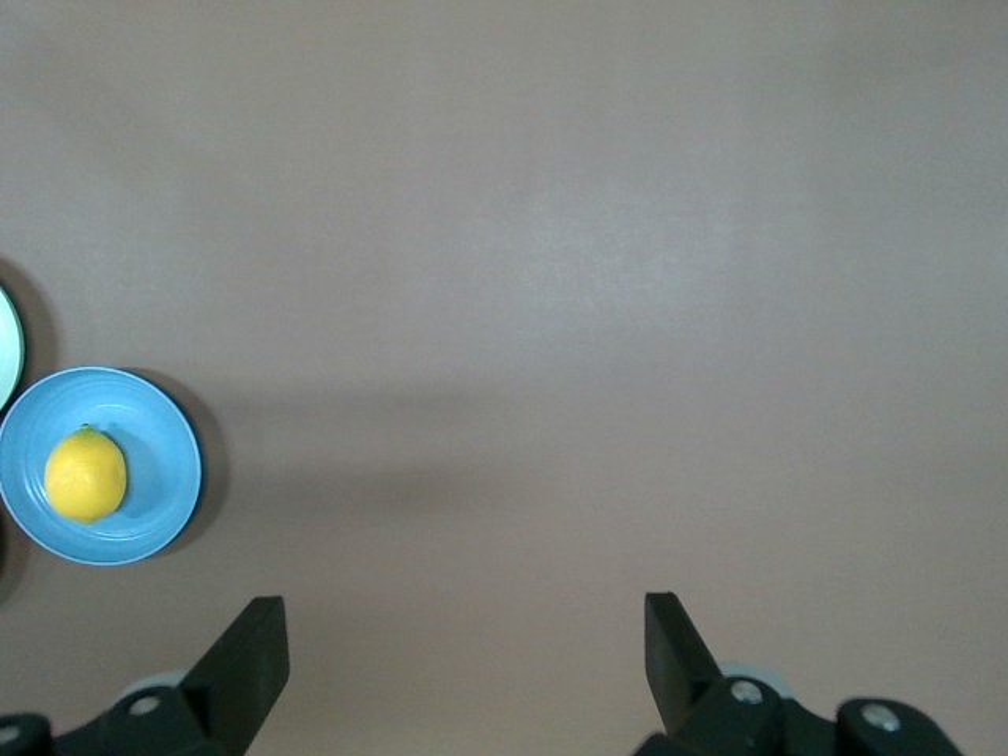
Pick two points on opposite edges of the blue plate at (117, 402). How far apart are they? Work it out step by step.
True size ~ 19.8 cm
Edges: (100, 367), (100, 564)
Size in the image = 564 - 367 = 197 px
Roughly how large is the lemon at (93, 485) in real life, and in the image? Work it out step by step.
True size ~ 7.8 cm
Edges: (55, 447), (116, 508)
Size in the image = sqrt((116 - 55)**2 + (508 - 447)**2) = 86 px
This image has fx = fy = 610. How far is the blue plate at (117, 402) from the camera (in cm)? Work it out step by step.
Depth = focal length * true size / size in the image = 610 * 19.8 / 197 = 61.3 cm
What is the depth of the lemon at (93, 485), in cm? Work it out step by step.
Depth = focal length * true size / size in the image = 610 * 7.8 / 86 = 55.3 cm
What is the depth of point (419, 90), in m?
0.580
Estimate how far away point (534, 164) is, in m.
0.587
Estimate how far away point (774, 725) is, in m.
0.097
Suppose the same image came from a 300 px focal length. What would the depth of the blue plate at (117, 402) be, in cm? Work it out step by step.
Depth = focal length * true size / size in the image = 300 * 19.8 / 197 = 30.2 cm
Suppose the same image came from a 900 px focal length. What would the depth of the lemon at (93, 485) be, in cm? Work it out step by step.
Depth = focal length * true size / size in the image = 900 * 7.8 / 86 = 81.6 cm
